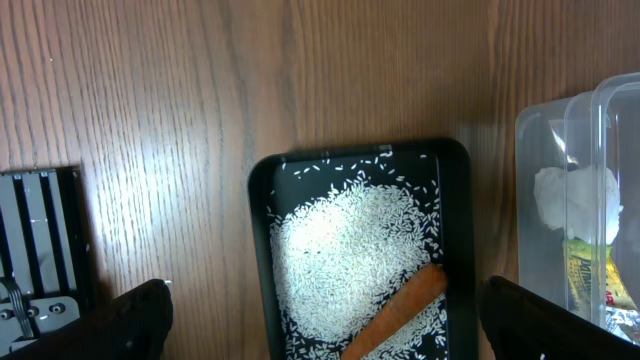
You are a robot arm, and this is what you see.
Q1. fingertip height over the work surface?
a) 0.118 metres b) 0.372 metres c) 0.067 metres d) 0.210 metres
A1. d)

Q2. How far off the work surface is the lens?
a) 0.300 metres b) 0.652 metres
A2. a)

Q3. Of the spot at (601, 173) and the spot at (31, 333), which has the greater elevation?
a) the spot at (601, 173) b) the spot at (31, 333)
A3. a)

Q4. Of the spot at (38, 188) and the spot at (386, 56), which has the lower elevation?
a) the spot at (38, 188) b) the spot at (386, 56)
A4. b)

